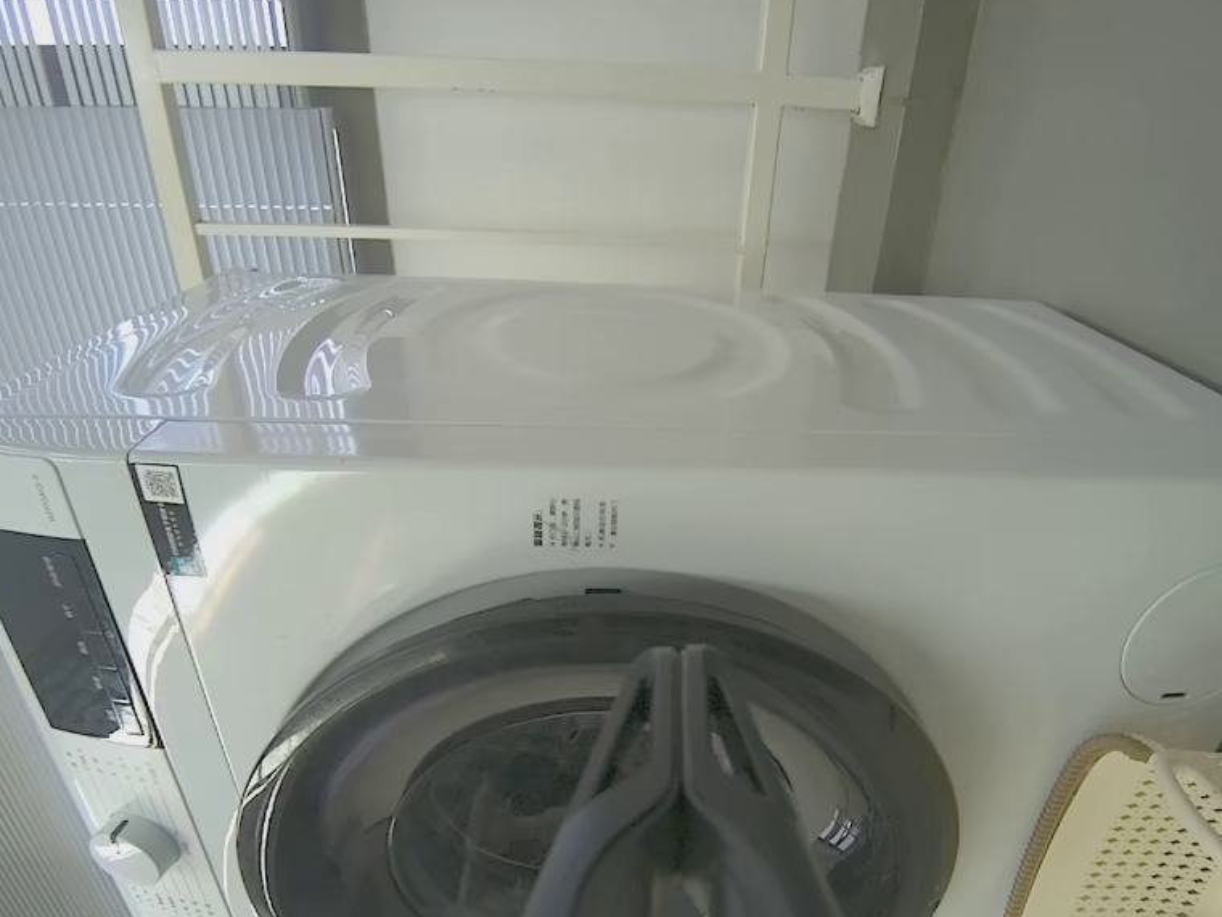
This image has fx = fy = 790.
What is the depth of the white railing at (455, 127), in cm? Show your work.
Real size ≈ 78.4 cm
Endpoints: (143, 127), (780, 127)
Apparent size = 780 − 143 = 637 px
Distance = focal length × real size / apparent size = 790 × 78.4 / 637 = 97.2 cm
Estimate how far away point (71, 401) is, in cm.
41.3
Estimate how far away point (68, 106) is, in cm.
101.4
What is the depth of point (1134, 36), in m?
0.661
